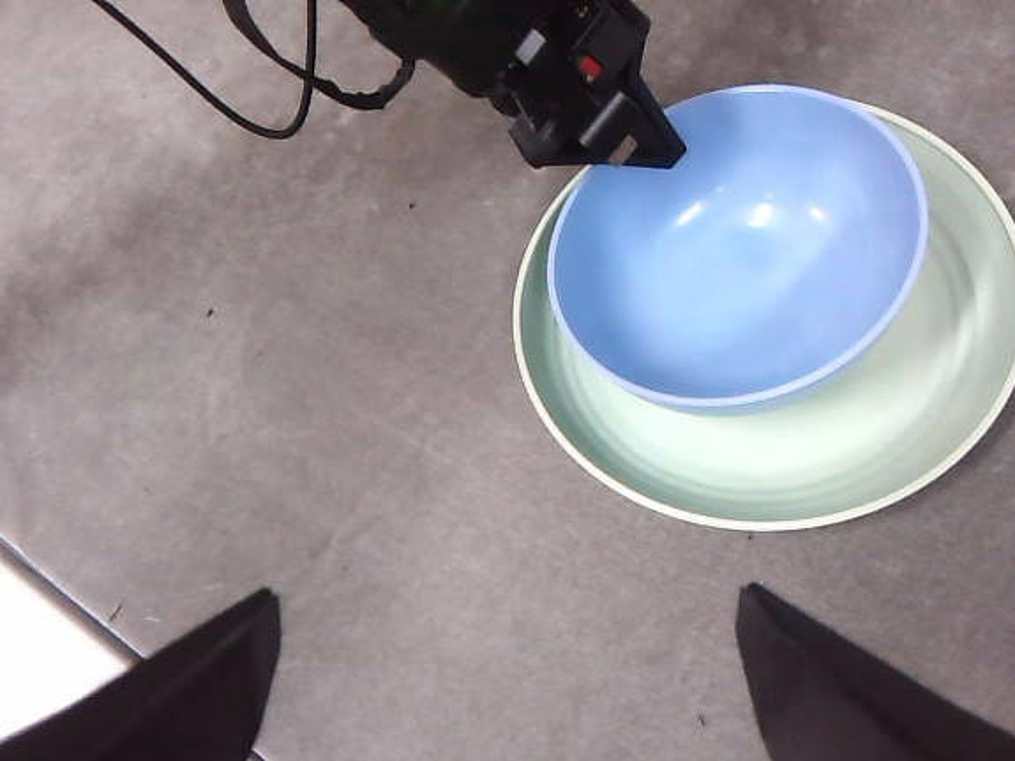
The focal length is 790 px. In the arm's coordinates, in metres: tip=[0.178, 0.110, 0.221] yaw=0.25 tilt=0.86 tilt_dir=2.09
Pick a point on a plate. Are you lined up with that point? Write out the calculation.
Plate: at (883, 444)
Going straight down, the gripper lands at: (664, 729)
Error right in the image ≈ 0.093 m
Error up in the image ≈ 0.102 m
Image right, in the arm's axes = (cos(yaw), sin(yaw)) = (cos(0.25), sin(0.25)) = (0.969, 0.247)
Image up, in the arm's axes = (-sin(yaw), cos(yaw)) = (-0.247, 0.969)
Move = error right × image right + error up × image up = 0.093 × (0.969, 0.247) + 0.102 × (-0.247, 0.969) = (0.065, 0.122) m
New position = tip + move = (0.178, 0.110) + (0.065, 0.122) = (0.243, 0.232) m
Length of the move = √(0.065² + 0.122²) = 0.138 m
Lined up (within 0.02 m)? 0.138 ≥ 0.02, so no
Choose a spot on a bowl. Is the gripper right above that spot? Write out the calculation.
Bowl: at (740, 241)
Going straight down, the gripper lands at: (664, 729)
Error right in the image ≈ 0.051 m
Error up in the image ≈ 0.200 m
Image right, in the arm's axes = (cos(yaw), sin(yaw)) = (cos(0.25), sin(0.25)) = (0.969, 0.247)
Image up, in the arm's axes = (-sin(yaw), cos(yaw)) = (-0.247, 0.969)
Move = error right × image right + error up × image up = 0.051 × (0.969, 0.247) + 0.200 × (-0.247, 0.969) = (0.000, 0.206) m
New position = tip + move = (0.178, 0.110) + (0.000, 0.206) = (0.178, 0.316) m
Length of the move = √(0.000² + 0.206²) = 0.206 m
Lined up (within 0.02 m)? 0.206 ≥ 0.02, so no
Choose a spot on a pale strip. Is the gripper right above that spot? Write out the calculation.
Pale strip: at (0, 671)
Going straight down, the gripper lands at: (664, 729)
Error right in the image ≈ -0.303 m
Error up in the image ≈ 0.030 m
Image right, in the arm's axes = (cos(yaw), sin(yaw)) = (cos(0.25), sin(0.25)) = (0.969, 0.247)
Image up, in the arm's axes = (-sin(yaw), cos(yaw)) = (-0.247, 0.969)
Move = error right × image right + error up × image up = -0.303 × (0.969, 0.247) + 0.030 × (-0.247, 0.969) = (-0.301, -0.046) m
New position = tip + move = (0.178, 0.110) + (-0.301, -0.046) = (-0.123, 0.064) m
Length of the move = √((-0.301)² + (-0.046)²) = 0.304 m
Lined up (within 0.02 m)? 0.304 ≥ 0.02, so no
